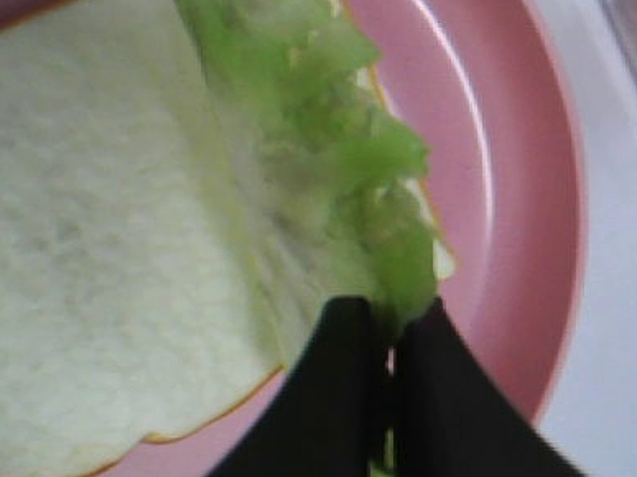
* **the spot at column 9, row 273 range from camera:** 7 in.
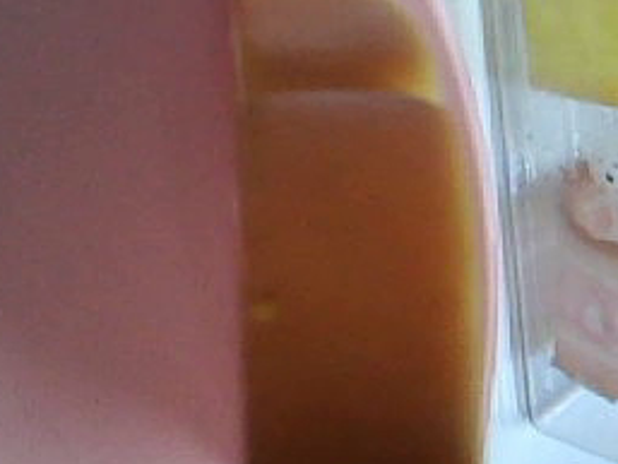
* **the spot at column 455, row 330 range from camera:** 4 in.
